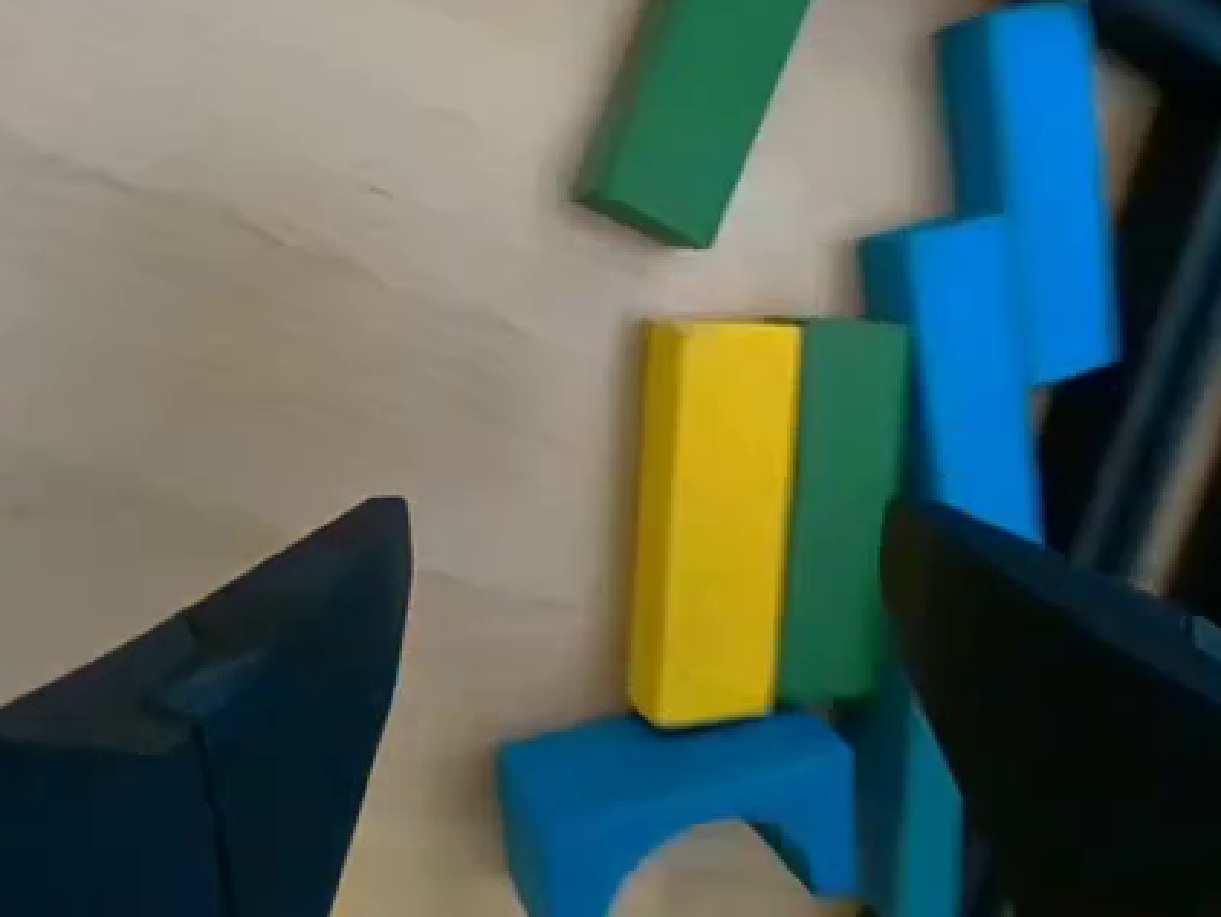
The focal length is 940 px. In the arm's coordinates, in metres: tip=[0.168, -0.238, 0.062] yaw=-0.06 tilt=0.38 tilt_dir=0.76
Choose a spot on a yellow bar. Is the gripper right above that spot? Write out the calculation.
Yellow bar: at (719, 365)
Going straight down, the gripper lands at: (508, 456)
Error right in the image ≈ 0.037 m
Error up in the image ≈ 0.017 m
Image right, in the arm's axes = (cos(yaw), sin(yaw)) = (cos(-0.06), sin(-0.06)) = (0.998, -0.060)
Image up, in the arm's axes = (-sin(yaw), cos(yaw)) = (0.060, 0.998)
Move = error right · image right + error up · image up = 0.037 · (0.998, -0.060) + 0.017 · (0.060, 0.998) = (0.038, 0.015) m
New position = tip + move = (0.168, -0.238) + (0.038, 0.015) = (0.206, -0.223) m
Distance to move = √(0.038² + 0.015²) = 0.041 m
Lined up (within 0.02 m)? 0.041 ≥ 0.02, so no
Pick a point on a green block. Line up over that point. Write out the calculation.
Green block: at (675, 140)
Going straight down, the gripper lands at: (508, 456)
Error right in the image ≈ 0.028 m
Error up in the image ≈ 0.058 m
Image right, in the arm's axes = (cos(yaw), sin(yaw)) = (cos(-0.06), sin(-0.06)) = (0.998, -0.060)
Image up, in the arm's axes = (-sin(yaw), cos(yaw)) = (0.060, 0.998)
Move = error right · image right + error up · image up = 0.028 · (0.998, -0.060) + 0.058 · (0.060, 0.998) = (0.031, 0.056) m
New position = tip + move = (0.168, -0.238) + (0.031, 0.056) = (0.199, -0.182) m
Distance to move = √(0.031² + 0.056²) = 0.064 m
Already lined up (within 0.02 m)? 0.064 ≥ 0.02, so no
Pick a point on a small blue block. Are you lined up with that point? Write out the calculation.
Small blue block: at (609, 785)
Going straight down, the gripper lands at: (508, 456)
Error right in the image ≈ 0.017 m
Error up in the image ≈ -0.060 m
Image right, in the arm's axes = (cos(yaw), sin(yaw)) = (cos(-0.06), sin(-0.06)) = (0.998, -0.060)
Image up, in the arm's axes = (-sin(yaw), cos(yaw)) = (0.060, 0.998)
Move = error right · image right + error up · image up = 0.017 · (0.998, -0.060) + (-0.060) · (0.060, 0.998) = (0.013, -0.061) m
New position = tip + move = (0.168, -0.238) + (0.013, -0.061) = (0.181, -0.299) m
Distance to move = √(0.013² + (-0.061)²) = 0.062 m
Lined up (within 0.02 m)? 0.062 ≥ 0.02, so no
